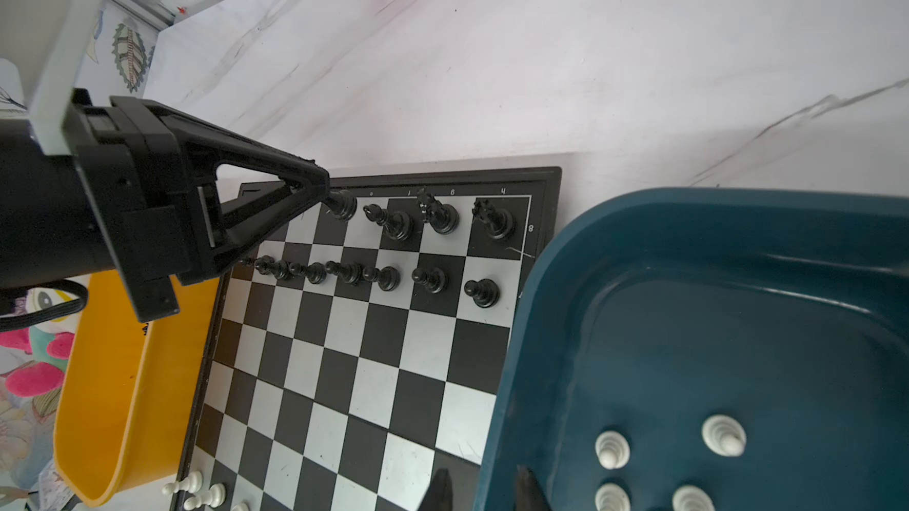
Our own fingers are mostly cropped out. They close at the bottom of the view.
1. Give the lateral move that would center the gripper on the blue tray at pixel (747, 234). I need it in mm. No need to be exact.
Right by 102 mm
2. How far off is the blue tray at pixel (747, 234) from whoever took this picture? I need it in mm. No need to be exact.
128 mm
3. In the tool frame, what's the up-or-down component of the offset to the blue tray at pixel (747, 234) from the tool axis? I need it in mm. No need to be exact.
Up by 48 mm
